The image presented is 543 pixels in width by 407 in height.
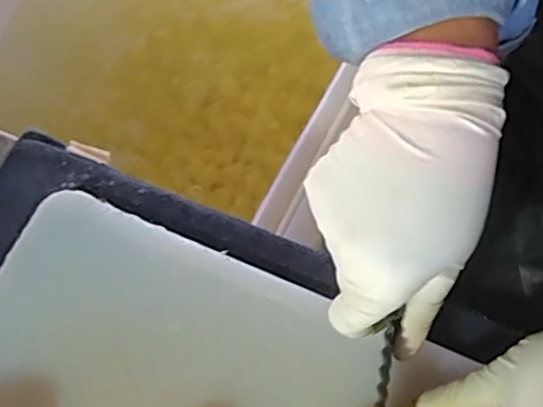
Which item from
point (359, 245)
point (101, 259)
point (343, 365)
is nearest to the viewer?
point (359, 245)

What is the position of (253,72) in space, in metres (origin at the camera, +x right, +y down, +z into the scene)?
(-0.024, -0.200, 1.016)

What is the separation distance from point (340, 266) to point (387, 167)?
0.048 m

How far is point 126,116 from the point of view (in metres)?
0.993

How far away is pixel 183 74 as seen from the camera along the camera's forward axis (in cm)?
102.3

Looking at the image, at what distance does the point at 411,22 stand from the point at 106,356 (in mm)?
223

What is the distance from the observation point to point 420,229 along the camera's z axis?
0.826 feet

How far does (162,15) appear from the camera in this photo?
3.441ft

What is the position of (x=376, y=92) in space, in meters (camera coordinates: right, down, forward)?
(0.045, -0.046, 0.268)

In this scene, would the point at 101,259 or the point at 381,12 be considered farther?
the point at 101,259

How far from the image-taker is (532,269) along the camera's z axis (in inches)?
14.49

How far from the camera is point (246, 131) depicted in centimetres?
99.7

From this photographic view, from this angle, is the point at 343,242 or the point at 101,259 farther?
the point at 101,259

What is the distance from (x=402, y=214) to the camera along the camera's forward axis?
253 millimetres

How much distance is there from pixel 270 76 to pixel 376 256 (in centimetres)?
78.5

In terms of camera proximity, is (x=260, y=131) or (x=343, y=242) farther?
(x=260, y=131)

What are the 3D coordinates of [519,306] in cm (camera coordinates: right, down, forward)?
(15.2, 6.3, 36.2)

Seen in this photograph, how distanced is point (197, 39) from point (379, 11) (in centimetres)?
80.9

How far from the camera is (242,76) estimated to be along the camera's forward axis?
1.017 m

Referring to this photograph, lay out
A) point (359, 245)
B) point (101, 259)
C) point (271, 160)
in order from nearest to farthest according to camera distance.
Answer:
point (359, 245) → point (101, 259) → point (271, 160)

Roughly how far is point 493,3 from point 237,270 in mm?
186

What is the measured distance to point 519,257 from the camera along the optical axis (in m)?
0.372

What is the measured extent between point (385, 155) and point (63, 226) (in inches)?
7.97
